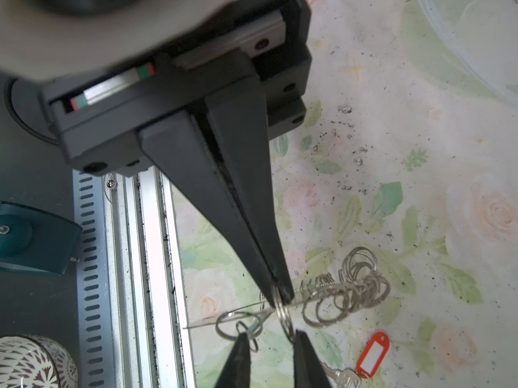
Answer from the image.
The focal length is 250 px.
Q1. Work out how much the end effector should move sideways and vertically to point at the keys at (344,380).
A1. 8.1 cm right; 19.2 cm down

Q2. What lateral offset separates the patterned bowl at (11,376) from the gripper's fingertips?
A2. 27.0 cm left

Q3. Quick one: gripper-relative move to the red tag at (372,352), all three components?
A3. 11.2 cm right; 17.1 cm down; 11.1 cm forward

Q4. How much farther forward along the approach axis is the keys at (344,380) than the fingertips?
A4. 9.7 cm

Q5. The patterned bowl at (11,376): how far in front of the fingers, along the direction the hand points?
A5. 9.9 cm

